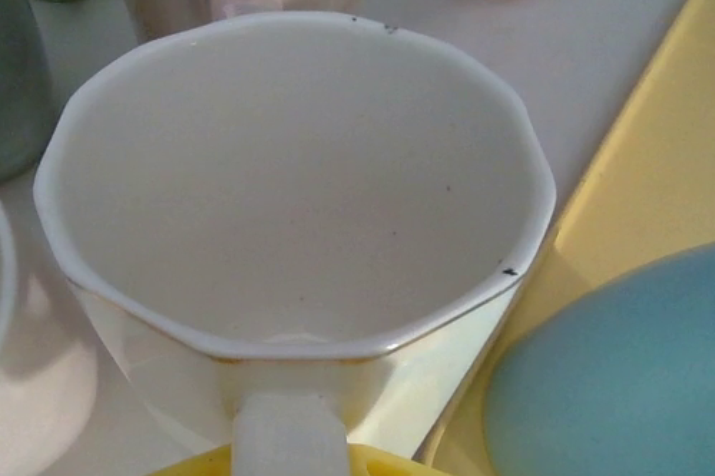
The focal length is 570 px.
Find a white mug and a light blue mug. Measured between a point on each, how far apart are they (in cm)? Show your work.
White mug: pixel (294, 205), depth ≈ 14.3 cm
Light blue mug: pixel (616, 406), depth ≈ 13.5 cm
Difference in the image plane ≈ 9.2 cm
Depth difference = 14.3 - 13.5 = 0.8 cm
Straight-line distance = sqrt(difference in the image plane^2 + depth difference^2) = sqrt(9.2^2 + 0.8^2) = 9.2 cm
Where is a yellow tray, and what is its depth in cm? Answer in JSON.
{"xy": [661, 191], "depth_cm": 23.9}
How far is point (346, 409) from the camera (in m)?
0.083
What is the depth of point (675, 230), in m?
0.232
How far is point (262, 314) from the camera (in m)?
0.162
